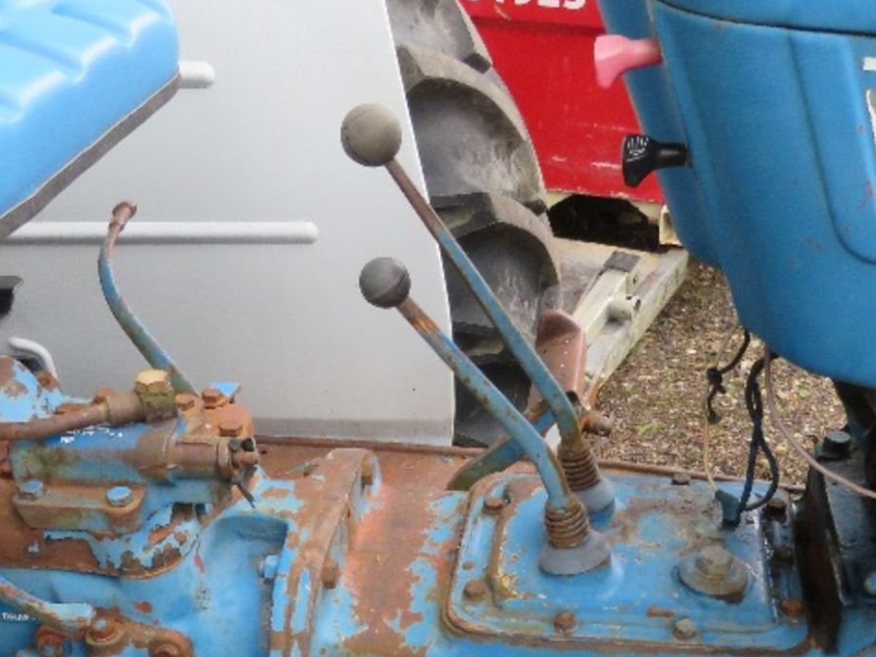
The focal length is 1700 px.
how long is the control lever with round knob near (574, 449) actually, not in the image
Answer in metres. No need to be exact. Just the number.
0.35
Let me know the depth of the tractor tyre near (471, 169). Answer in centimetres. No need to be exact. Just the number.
177
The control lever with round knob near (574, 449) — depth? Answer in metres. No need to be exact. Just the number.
1.33
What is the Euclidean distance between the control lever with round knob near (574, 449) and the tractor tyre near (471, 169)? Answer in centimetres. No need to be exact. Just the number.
54
